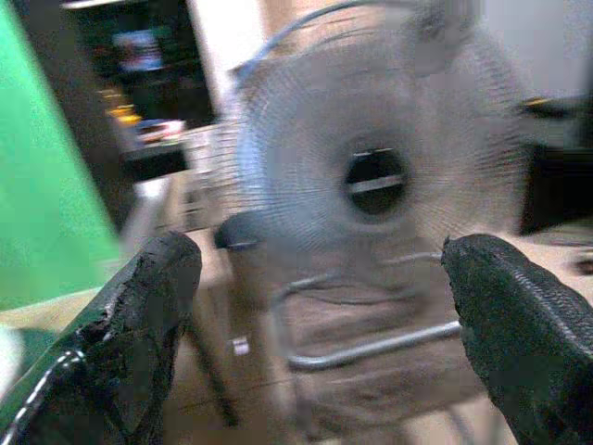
distance from camera to the point at 156,299? Roughly is fine. 3 inches
How far does the point at 319,166 lie from the point of view of this shot? Roughly is fine. 19 inches
How far away from the viewer does the point at 152,380 sit? Roughly is fine. 3 inches
Looking at this photo, would you say the point at 418,370 is nearer to the camera than the point at 112,398? (yes/no) no
is the point at 218,430 more distant from the lens than the point at 577,310
(yes/no) yes
Quick check: how far is the point at 156,299 from the point at 418,370? Roughly is fine. 22 inches
